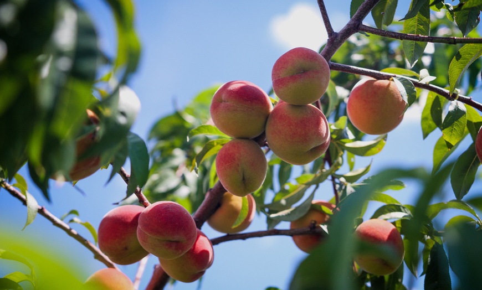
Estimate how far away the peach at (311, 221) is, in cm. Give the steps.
Edge pixels: (294, 243), (334, 205)
Physical size ≈ 6.6 cm
Size in pixels = sqrt((334 - 294)^2 + (243 - 205)^2) = 55 px
Focal length ≈ 850 px
Depth = focal length * physical size / size in pixels = 850 * 6.6 / 55 = 102.0 cm
